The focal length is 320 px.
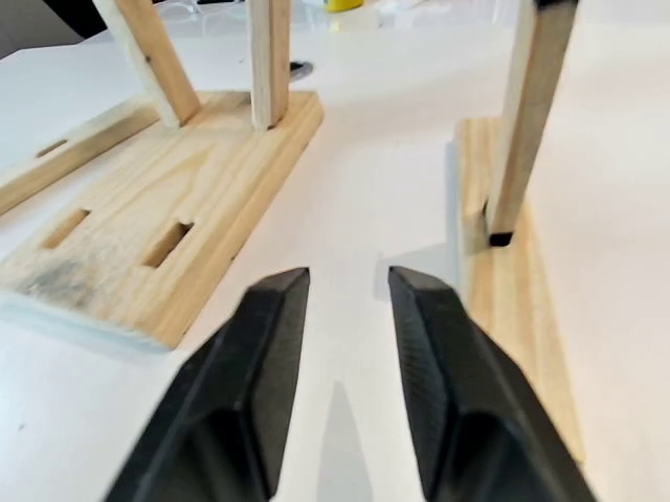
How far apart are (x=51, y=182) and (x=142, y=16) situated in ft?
0.593

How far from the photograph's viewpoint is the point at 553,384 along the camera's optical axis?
122 millimetres

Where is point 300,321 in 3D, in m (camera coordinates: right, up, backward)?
(-0.011, -0.015, -0.090)

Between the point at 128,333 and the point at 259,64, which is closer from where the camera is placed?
the point at 128,333

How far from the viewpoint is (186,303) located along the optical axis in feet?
0.573

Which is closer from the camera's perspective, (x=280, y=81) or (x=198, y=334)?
(x=198, y=334)

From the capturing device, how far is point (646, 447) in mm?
117

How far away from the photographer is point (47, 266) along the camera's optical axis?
0.189 m

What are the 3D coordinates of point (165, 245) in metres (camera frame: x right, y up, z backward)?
(-0.104, 0.013, -0.191)

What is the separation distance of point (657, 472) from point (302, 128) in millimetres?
286

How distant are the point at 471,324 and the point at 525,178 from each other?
0.324 feet

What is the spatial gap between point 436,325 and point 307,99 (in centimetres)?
27.4

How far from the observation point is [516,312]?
0.460 feet

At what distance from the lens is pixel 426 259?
0.185 m

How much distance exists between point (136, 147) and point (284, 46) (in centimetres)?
14.9

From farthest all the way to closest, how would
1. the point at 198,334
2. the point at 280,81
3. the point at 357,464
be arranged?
the point at 280,81, the point at 198,334, the point at 357,464

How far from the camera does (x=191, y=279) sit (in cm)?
17.6

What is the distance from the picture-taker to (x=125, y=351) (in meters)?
0.177

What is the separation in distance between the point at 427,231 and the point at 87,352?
0.211m

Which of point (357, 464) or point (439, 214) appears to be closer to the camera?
point (357, 464)

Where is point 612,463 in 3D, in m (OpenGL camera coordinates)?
(0.101, -0.073, -0.115)

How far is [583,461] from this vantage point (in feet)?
0.370

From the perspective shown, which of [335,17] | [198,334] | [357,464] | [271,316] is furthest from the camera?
[335,17]
